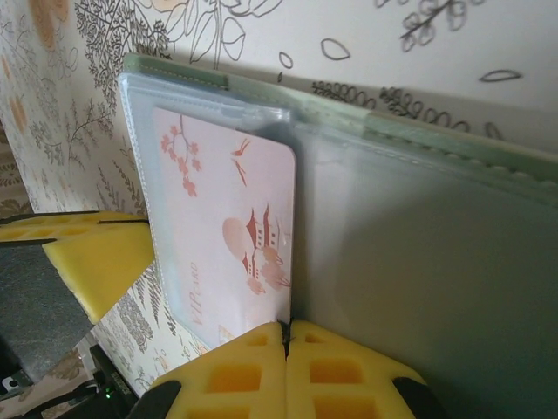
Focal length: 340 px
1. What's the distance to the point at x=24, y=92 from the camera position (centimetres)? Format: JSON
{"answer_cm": 28.5}
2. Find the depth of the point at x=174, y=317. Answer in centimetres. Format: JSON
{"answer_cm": 14.9}
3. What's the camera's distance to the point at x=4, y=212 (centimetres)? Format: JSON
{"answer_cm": 52.2}
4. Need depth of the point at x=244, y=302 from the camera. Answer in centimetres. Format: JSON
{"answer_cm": 10.3}
